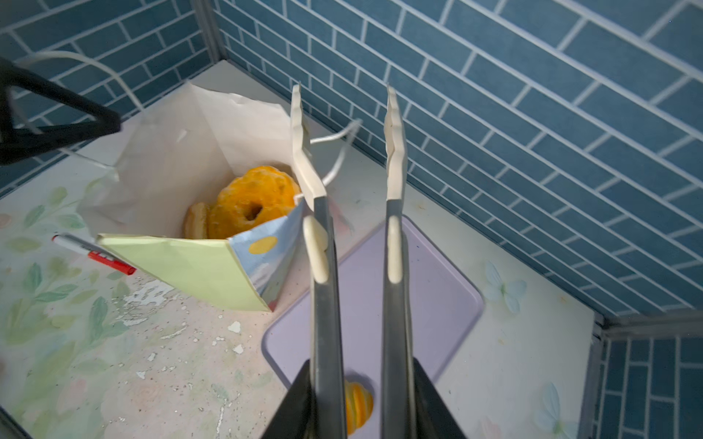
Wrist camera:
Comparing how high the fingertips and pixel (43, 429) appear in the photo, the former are higher.
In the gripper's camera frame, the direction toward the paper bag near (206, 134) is up.
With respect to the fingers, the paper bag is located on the left.
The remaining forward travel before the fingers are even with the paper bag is 293 mm.
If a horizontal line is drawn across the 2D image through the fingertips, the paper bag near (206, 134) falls above it.
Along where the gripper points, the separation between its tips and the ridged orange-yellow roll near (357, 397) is 176 mm.
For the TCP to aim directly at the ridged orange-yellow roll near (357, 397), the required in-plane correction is 2 mm right and 307 mm down.
